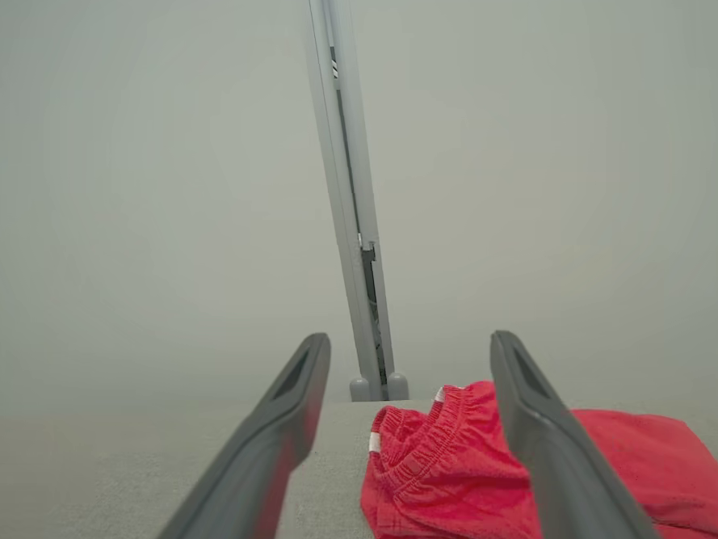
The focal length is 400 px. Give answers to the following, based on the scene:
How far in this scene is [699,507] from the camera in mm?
231

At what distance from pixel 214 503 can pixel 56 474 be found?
0.50 m

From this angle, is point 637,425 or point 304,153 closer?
point 637,425

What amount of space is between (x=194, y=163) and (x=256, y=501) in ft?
2.32

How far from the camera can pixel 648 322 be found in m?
0.63

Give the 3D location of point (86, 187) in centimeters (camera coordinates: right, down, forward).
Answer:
(-46.7, -14.2, 73.3)

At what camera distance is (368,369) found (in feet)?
2.47

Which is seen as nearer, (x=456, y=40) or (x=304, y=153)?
(x=456, y=40)

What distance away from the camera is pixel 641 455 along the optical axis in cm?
28.0

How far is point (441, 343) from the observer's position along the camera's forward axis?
2.350 feet

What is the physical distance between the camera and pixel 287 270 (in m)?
0.72

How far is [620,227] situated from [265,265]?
0.60m

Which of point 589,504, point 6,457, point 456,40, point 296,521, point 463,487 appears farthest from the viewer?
point 456,40

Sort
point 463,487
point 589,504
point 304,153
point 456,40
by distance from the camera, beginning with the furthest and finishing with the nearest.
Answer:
point 304,153
point 456,40
point 463,487
point 589,504

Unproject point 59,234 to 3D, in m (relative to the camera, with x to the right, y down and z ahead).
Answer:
(-0.537, -0.063, 0.769)

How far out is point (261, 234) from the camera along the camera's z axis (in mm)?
707

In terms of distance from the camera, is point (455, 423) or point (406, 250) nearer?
point (455, 423)

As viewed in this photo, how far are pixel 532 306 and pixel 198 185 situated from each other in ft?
1.98

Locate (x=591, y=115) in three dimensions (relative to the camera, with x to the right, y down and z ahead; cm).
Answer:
(34.4, -22.9, 55.4)

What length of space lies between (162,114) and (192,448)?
0.52m

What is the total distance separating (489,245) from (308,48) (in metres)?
0.41

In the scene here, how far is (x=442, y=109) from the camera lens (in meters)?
0.60

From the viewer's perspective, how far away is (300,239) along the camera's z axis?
2.291 ft
